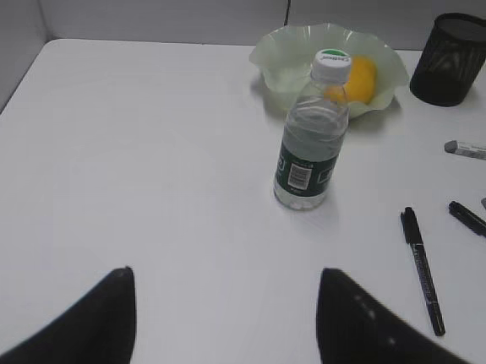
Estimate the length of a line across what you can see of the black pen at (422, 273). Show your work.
Physical size ≈ 13.5 cm
Endpoints: (405, 209), (439, 335)
Size in the image = √((439 - 405)² + (335 - 209)²) = 131 px
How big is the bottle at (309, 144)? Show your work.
Physical size ≈ 16.9 cm
Endpoints: (291, 207), (338, 51)
Size in the image = √((338 - 291)² + (207 - 51)²) = 163 px
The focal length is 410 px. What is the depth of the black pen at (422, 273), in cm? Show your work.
Distance = focal length · physical size / size in the image = 410 · 13.5 / 131 = 42.3 cm
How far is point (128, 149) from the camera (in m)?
0.518
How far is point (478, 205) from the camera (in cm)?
46.9
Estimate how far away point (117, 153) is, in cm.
51.2
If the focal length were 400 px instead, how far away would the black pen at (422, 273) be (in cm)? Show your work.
Distance = focal length · physical size / size in the image = 400 · 13.5 / 131 = 41.2 cm
